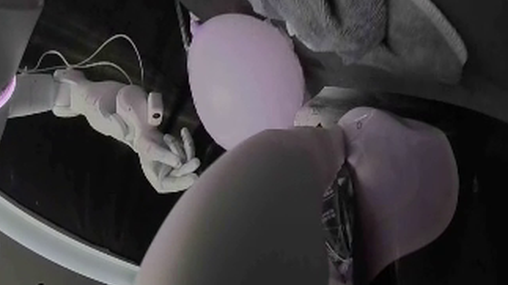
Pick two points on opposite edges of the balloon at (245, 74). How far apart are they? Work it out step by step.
Real span ≈ 14.1 cm
Endpoints: (192, 93), (296, 56)
Span in pixels = √((296 - 192)² + (93 - 56)²) = 110 px
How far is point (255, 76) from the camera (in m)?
0.244
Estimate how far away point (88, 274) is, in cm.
111.2
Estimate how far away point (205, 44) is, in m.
0.238
